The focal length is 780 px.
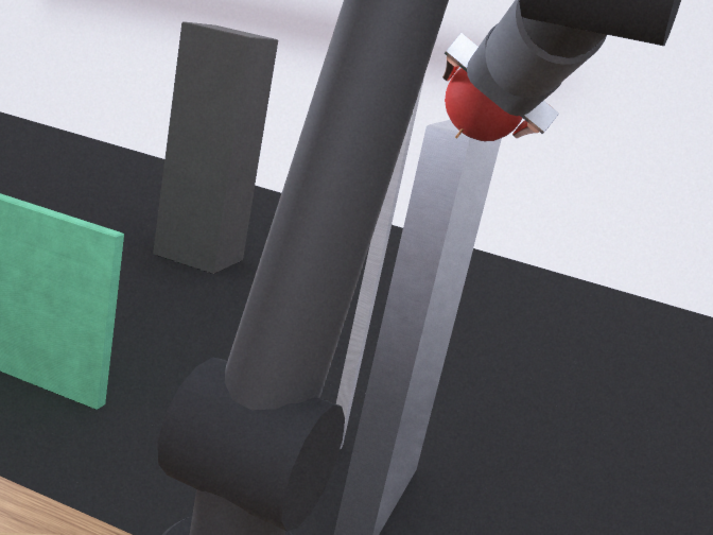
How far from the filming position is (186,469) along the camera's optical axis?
427 millimetres

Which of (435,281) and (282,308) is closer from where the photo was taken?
(282,308)

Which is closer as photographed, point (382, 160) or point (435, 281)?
point (382, 160)

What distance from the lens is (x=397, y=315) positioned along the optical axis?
5.645 feet

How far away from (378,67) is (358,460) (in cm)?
153.0

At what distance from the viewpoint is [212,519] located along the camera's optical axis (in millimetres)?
436

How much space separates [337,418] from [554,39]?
0.263m

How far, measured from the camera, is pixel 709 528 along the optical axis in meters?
2.307

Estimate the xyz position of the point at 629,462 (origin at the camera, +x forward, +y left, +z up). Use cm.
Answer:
(259.5, -91.0, -64.8)

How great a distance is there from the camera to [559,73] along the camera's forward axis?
0.518 meters

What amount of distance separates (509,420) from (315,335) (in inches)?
94.57

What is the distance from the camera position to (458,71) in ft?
2.263

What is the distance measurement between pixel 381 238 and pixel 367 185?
1.671 meters

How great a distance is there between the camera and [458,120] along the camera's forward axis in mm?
690

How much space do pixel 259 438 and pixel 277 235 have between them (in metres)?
0.109

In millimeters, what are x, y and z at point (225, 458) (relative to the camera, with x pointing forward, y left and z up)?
(413, 69, -100)

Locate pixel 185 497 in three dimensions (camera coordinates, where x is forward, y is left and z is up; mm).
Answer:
(1961, 429, -575)

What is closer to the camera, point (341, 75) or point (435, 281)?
point (341, 75)

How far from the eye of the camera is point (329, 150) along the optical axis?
0.417 metres

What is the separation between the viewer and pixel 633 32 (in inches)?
16.44

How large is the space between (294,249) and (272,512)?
0.454 feet
